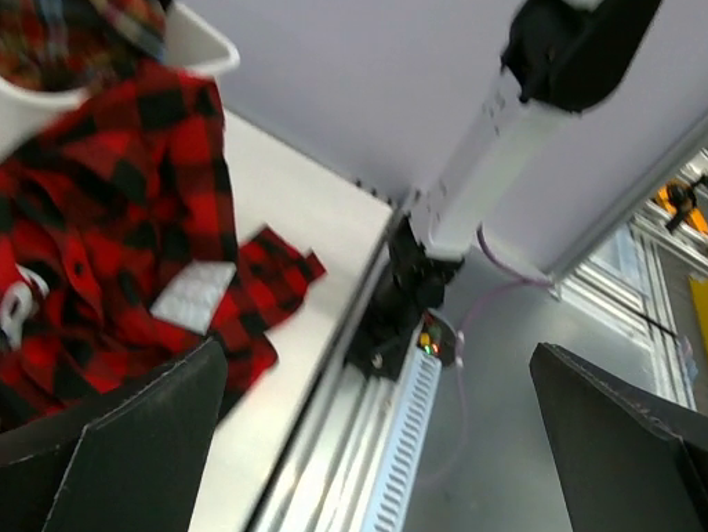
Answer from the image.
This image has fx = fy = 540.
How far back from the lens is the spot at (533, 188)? 869 millimetres
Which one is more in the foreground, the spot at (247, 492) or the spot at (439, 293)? The spot at (247, 492)
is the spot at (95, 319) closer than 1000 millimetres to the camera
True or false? True
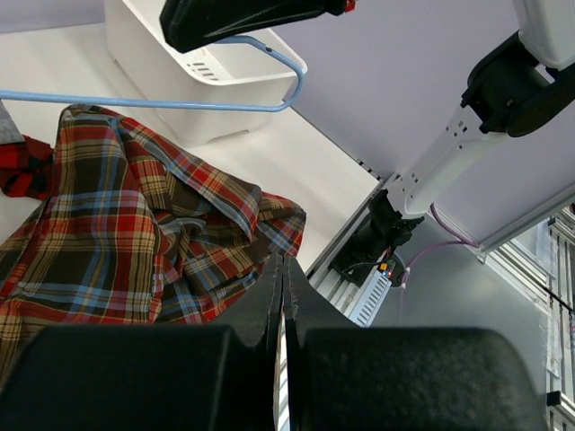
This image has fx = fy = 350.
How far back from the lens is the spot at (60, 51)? 676 millimetres
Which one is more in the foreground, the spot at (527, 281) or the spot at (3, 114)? The spot at (3, 114)
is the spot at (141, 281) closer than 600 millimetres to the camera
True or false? True
